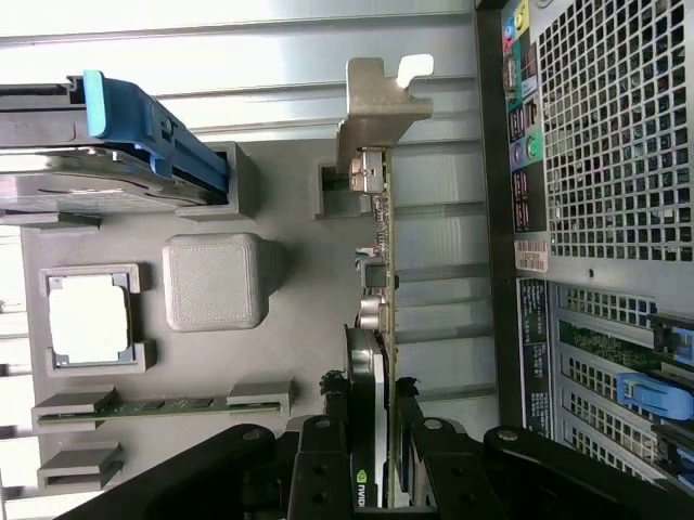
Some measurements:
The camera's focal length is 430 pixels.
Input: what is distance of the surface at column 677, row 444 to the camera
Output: around 14.4 centimetres
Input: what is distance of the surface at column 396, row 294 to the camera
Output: around 27.4 centimetres
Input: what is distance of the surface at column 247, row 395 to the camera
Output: around 24.4 centimetres
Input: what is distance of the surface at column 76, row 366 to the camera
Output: around 25.2 centimetres
